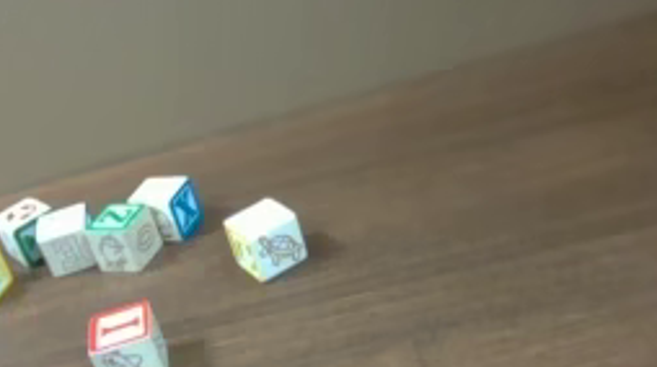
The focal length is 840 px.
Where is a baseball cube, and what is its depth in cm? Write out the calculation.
Pixel: (122, 332)
Endpoints: (94, 361), (163, 340)
Apparent size = sqrt((163 - 94)^2 + (361 - 340)^2) = 72 px
Actual size ≈ 3.4 cm
Depth = focal length * actual size / apparent size = 840 * 3.4 / 72 = 39.7 cm
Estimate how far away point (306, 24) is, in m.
0.602
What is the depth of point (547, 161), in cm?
48.4
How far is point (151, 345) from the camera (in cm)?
38.7
